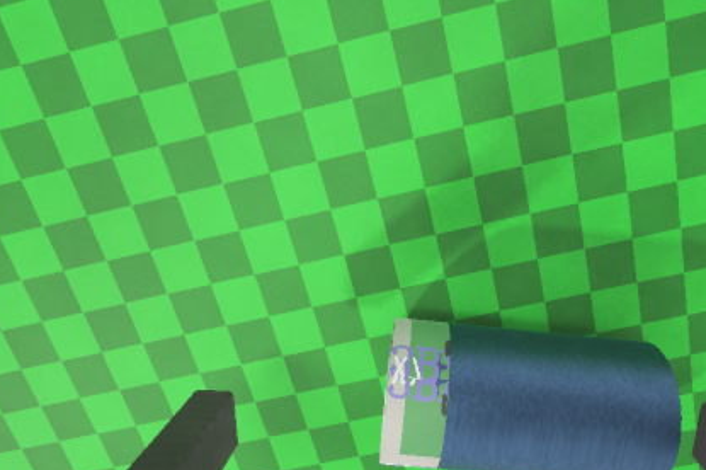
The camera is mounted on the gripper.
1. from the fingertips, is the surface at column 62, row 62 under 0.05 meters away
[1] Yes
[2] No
2
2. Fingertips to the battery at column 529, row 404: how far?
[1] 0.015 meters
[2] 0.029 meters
1
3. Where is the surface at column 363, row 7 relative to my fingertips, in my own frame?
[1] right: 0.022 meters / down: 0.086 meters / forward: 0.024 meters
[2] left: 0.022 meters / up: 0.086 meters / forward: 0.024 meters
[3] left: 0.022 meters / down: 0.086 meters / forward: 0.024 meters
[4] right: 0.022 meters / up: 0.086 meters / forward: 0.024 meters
2
